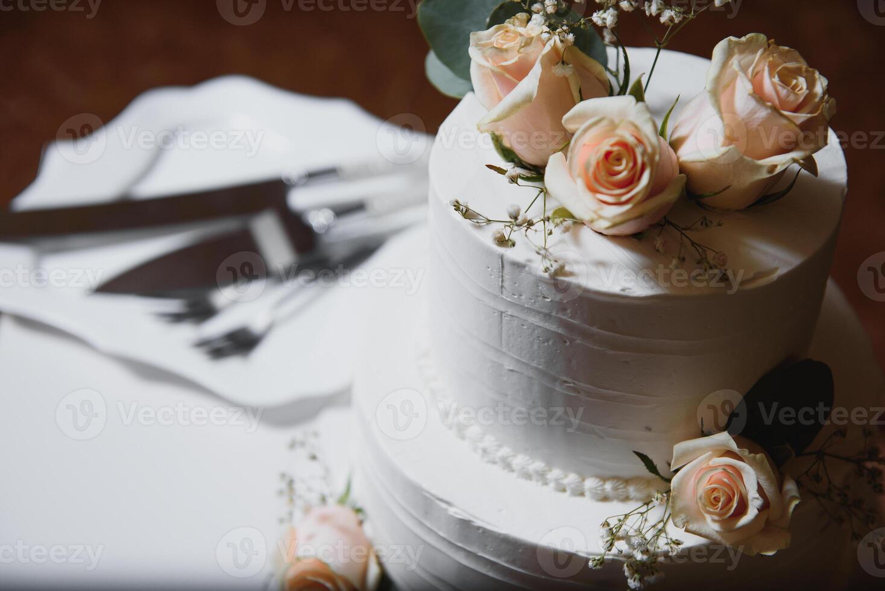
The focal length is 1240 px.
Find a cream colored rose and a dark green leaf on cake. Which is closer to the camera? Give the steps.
Cream colored rose: pixel (752, 121), depth ≈ 41.9 cm
Dark green leaf on cake: pixel (786, 409), depth ≈ 46.8 cm
Comparison: 41.9 < 46.8
Answer: cream colored rose
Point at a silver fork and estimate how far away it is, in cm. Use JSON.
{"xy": [268, 314], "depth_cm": 68.9}
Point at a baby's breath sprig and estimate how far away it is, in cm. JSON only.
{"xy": [523, 219], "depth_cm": 44.3}
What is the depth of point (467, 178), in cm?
47.5
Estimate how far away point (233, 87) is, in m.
0.867
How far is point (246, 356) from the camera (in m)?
0.671
